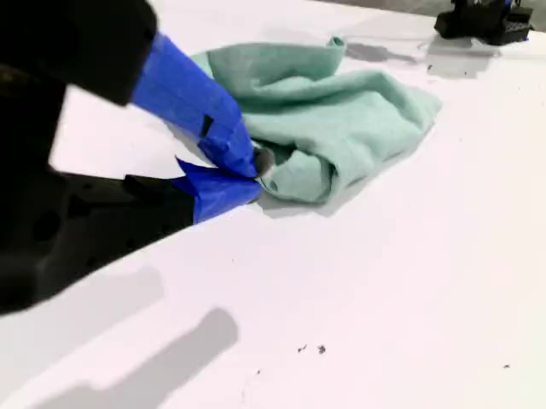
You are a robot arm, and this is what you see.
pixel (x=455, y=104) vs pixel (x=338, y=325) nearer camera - pixel (x=338, y=325)
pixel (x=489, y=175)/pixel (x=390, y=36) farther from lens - pixel (x=390, y=36)
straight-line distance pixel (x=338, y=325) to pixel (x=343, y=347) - 0.7 cm
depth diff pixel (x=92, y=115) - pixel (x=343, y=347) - 11.1 cm
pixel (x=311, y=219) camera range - 14.6 cm
